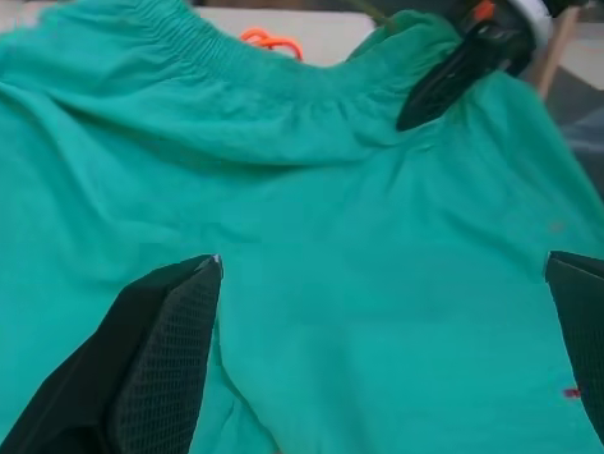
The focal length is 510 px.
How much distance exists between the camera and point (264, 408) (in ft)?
0.693

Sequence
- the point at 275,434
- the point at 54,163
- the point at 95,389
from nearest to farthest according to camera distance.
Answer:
the point at 95,389, the point at 275,434, the point at 54,163

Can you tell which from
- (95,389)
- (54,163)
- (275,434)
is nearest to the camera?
(95,389)

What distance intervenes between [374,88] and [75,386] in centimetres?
31.3

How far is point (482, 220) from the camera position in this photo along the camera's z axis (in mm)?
302

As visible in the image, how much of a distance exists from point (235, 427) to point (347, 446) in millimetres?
46

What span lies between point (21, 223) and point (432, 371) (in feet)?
0.700

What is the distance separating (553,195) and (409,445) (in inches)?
7.74

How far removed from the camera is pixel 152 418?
0.231 feet

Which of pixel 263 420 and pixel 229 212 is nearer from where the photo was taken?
pixel 263 420

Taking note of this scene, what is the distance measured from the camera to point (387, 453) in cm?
20.0

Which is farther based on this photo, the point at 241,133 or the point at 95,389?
the point at 241,133

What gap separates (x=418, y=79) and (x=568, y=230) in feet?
0.461

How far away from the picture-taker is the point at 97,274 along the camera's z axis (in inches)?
9.99

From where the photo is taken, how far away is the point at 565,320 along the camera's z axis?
93 mm

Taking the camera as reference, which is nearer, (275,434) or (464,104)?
(275,434)

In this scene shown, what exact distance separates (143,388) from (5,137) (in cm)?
26.2

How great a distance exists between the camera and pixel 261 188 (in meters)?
0.309

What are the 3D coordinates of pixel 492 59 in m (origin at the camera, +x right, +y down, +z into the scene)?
(0.125, -0.110, 0.319)

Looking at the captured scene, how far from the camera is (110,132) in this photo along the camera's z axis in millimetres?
298

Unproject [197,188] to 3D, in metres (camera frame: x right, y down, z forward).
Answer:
(-0.061, -0.023, 0.302)

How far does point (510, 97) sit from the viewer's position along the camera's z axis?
1.051ft

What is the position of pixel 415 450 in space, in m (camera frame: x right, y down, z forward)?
(0.046, 0.092, 0.202)
